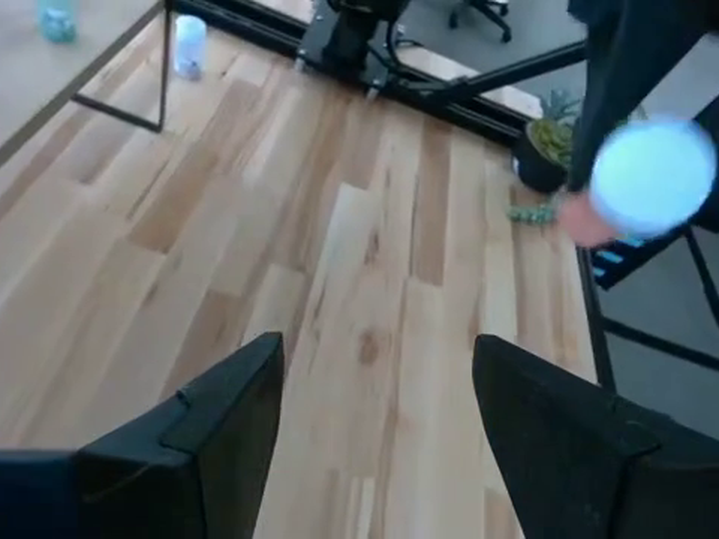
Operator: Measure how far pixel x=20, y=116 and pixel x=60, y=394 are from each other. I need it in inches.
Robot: ~7.4 inches.
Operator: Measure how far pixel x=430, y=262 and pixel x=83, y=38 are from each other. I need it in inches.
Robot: ~14.6 inches.
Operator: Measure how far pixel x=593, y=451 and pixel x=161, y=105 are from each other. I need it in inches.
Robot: ~21.6 inches.
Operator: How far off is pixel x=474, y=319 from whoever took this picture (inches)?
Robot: ~19.9 inches.
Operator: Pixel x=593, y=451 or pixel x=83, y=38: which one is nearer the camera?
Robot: Pixel x=593, y=451.
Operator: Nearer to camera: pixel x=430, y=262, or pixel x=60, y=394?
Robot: Pixel x=60, y=394.
